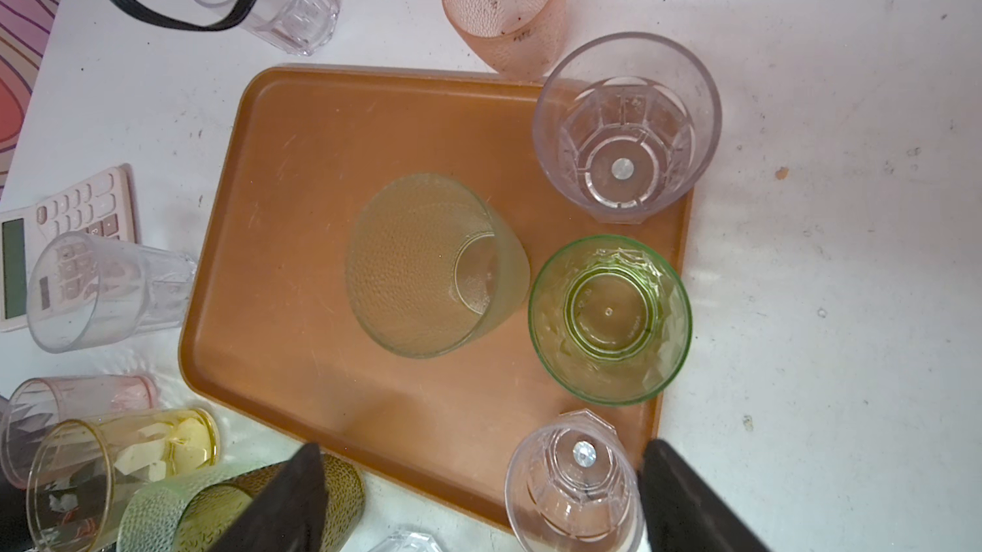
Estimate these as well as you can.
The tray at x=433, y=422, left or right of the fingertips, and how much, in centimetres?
Lining my fingers up with the tray at x=433, y=422 takes a sideways move of 2.6 cm left.
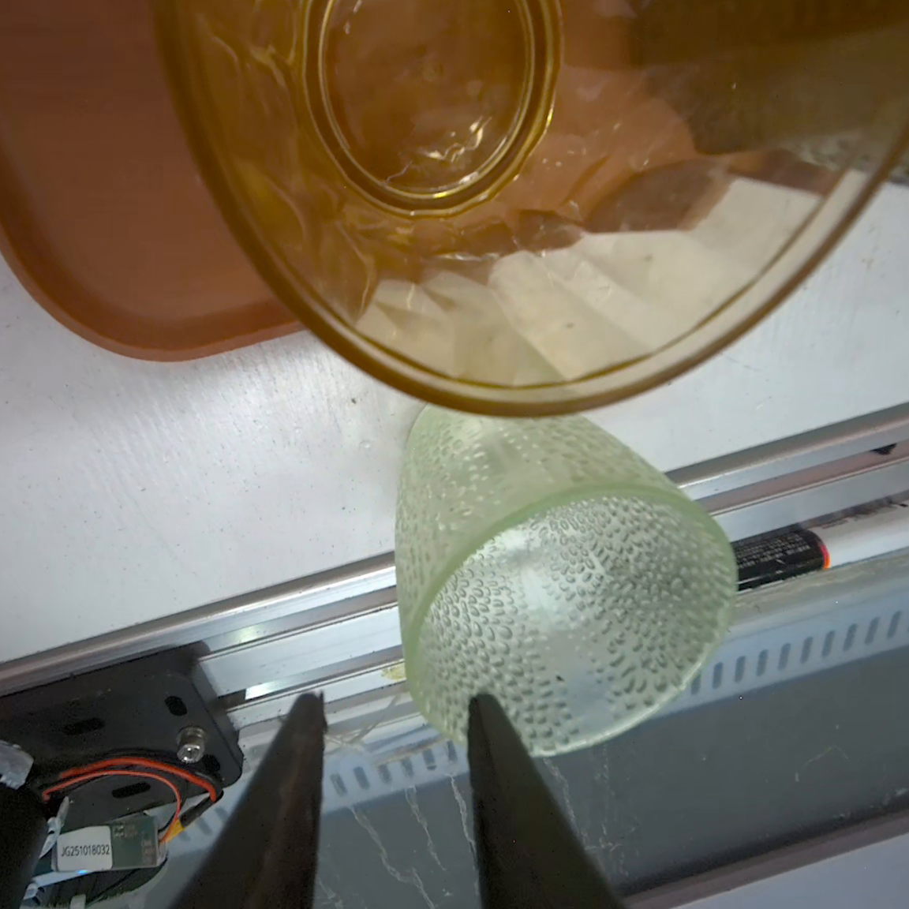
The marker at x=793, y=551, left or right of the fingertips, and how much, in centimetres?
Lining my fingers up with the marker at x=793, y=551 takes a sideways move of 16.1 cm right.
